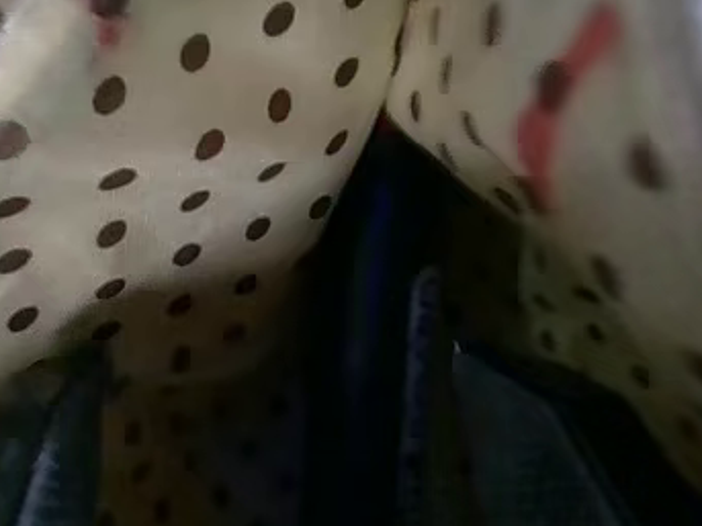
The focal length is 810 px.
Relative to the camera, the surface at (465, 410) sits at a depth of 10.4 cm.
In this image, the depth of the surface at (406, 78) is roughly 9.9 cm.
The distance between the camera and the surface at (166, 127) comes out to 8.0 cm.
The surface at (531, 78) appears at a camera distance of 7.1 cm.
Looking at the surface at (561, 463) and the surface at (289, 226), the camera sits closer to the surface at (561, 463).
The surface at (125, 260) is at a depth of 8.9 cm.
